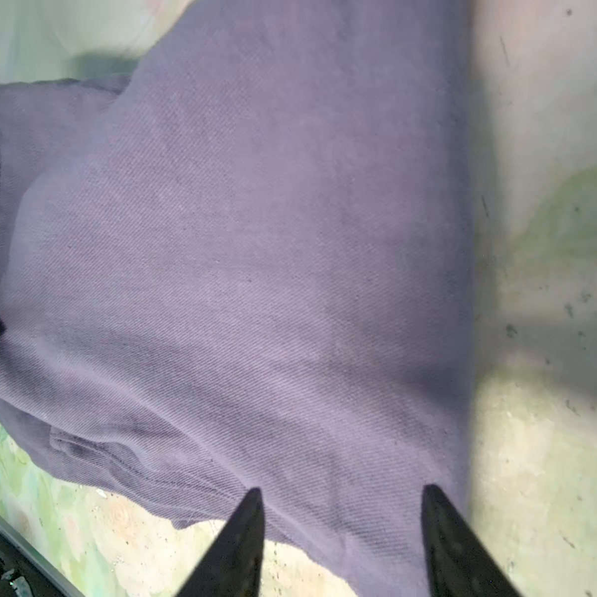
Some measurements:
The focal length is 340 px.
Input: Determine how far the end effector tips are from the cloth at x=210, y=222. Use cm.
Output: 10.3 centimeters.
